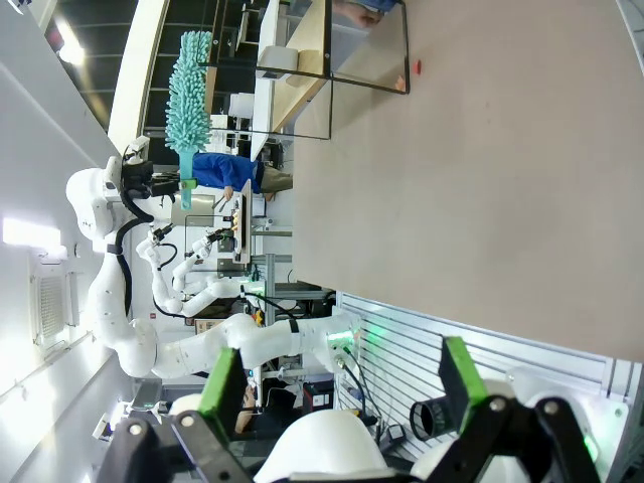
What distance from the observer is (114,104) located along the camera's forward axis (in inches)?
190.61

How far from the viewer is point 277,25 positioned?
2.30 m

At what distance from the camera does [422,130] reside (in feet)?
1.82

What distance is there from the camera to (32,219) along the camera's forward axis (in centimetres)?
217.7

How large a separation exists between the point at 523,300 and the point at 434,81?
361 mm

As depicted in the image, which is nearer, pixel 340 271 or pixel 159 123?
pixel 340 271

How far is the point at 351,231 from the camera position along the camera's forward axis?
2.723ft

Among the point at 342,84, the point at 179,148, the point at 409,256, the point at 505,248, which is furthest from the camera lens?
the point at 342,84

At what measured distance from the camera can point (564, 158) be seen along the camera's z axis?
1.009 feet

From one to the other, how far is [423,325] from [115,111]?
5902mm

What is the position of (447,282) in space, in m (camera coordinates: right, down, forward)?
(0.179, 0.048, 0.500)

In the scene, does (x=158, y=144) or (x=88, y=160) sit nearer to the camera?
(x=88, y=160)

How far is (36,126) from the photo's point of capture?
6.770ft

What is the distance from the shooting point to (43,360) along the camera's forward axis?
221.8 cm

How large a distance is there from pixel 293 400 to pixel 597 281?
8.826 feet

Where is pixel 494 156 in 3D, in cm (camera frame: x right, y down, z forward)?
(21.3, -11.4, 40.7)

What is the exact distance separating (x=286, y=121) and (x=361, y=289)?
0.41 metres
